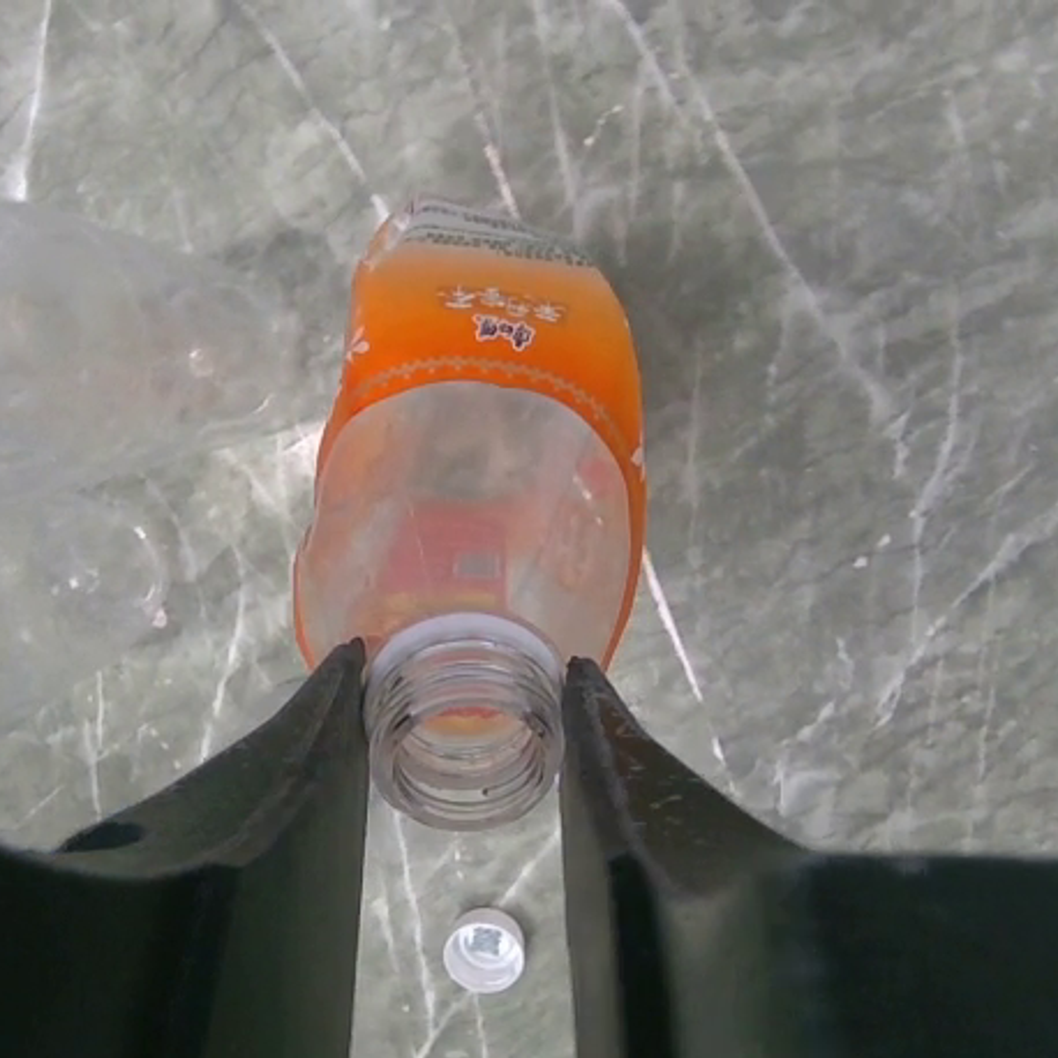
(1) Suppose the white cap seen at <483, 952> were placed in the bottle seen at <479, 518>'s spot. Would it appear larger in the camera image than it does now?
Solution: yes
(2) If a depth image from this camera shows near things brighter, would the white cap seen at <483, 952> appear brighter than the bottle seen at <479, 518>?
Solution: no
(3) If you cropped rows off the top of the photo one at a time, which of the bottle seen at <479, 518> or the white cap seen at <483, 952> would disappear first?
Solution: the bottle
